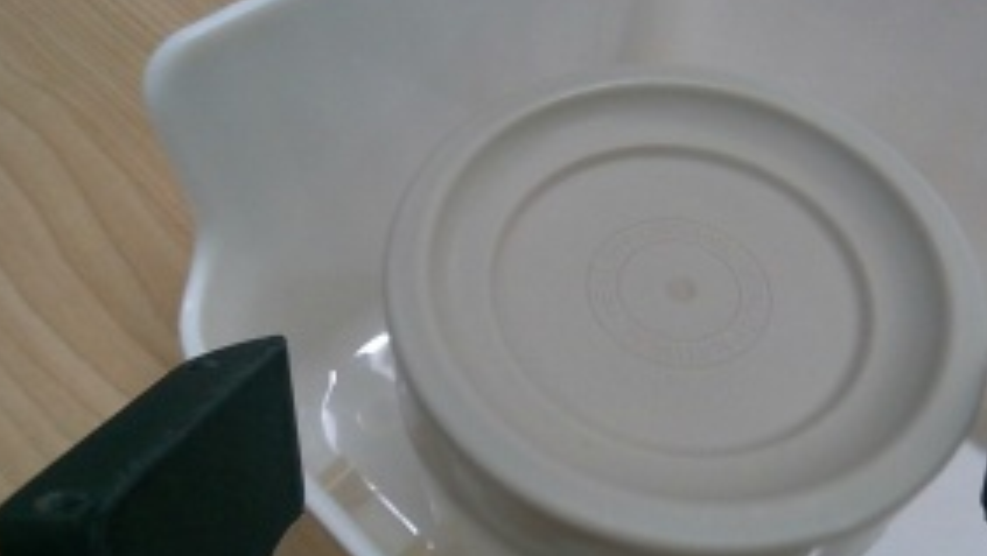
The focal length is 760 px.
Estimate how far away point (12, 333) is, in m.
0.195
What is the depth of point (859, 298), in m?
0.105
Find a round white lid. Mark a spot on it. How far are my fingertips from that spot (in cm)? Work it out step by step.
Where the fingertips would meet: pixel (632, 369), depth ≈ 11.2 cm
Round white lid: pixel (684, 298), depth ≈ 10.5 cm
Ahead = object depth - fingertip depth = 10.5 - 11.2 = -0.7 cm
Right of the fingertips ≈ 0.6 cm
Down from the fingertips ≈ -1.0 cm
Straight-line distance = √(ahead² + right² + down²) = √((-0.7)² + 0.6² + (-1.0)²) = 1.4 cm
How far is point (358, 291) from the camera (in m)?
0.187
